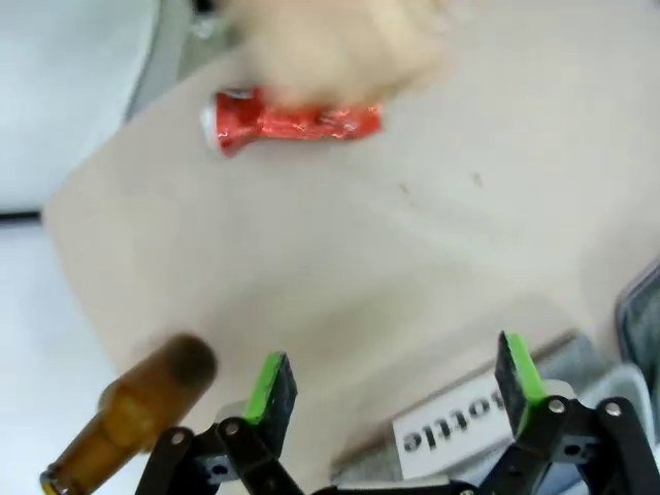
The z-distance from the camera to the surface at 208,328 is 30.8 cm.
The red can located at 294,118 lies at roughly 24.5 cm from the camera.
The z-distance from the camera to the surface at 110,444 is 17.0 cm.
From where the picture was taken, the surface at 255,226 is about 29.5 cm away.
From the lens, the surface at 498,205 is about 28.0 cm away.
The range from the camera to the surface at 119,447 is 17.4 cm.
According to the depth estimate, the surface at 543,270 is 28.4 cm from the camera.
